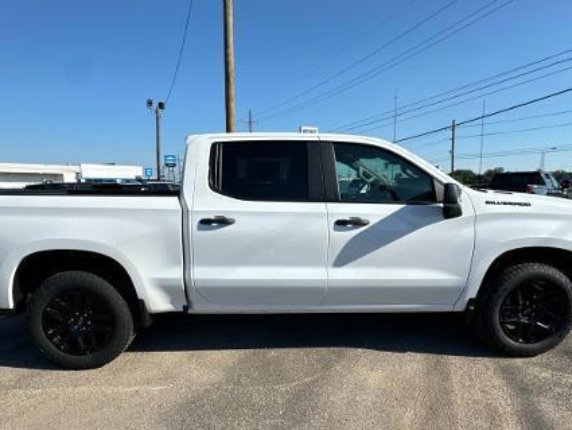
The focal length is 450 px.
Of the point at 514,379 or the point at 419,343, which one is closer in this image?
the point at 514,379

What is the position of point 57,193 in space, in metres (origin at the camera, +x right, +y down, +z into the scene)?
(-1.90, -0.18, 3.69)

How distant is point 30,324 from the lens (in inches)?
136

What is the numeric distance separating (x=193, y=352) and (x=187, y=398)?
2.69ft

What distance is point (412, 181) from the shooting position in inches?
146

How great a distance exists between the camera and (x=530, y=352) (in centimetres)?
383

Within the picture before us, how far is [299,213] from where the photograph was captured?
3.53 metres

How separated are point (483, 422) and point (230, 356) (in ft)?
6.61

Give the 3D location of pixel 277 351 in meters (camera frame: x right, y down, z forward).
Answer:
(-0.07, 1.21, 3.96)

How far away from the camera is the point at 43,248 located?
11.1 ft

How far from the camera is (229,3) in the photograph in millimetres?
11520

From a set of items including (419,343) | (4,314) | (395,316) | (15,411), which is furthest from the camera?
(395,316)

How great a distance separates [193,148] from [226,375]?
6.03 feet

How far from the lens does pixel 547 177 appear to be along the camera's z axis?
1688 cm

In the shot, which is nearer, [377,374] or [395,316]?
[377,374]

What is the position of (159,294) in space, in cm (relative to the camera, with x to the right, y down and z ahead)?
(-101, 64, 354)

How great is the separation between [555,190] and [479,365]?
1514 centimetres

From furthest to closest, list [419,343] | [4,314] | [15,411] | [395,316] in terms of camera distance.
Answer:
1. [395,316]
2. [419,343]
3. [4,314]
4. [15,411]

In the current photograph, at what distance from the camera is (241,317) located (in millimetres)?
4887

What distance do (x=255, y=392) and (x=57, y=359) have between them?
165 cm

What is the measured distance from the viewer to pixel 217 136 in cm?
374

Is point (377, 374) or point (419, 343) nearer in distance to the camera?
point (377, 374)

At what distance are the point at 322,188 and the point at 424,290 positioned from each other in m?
1.20
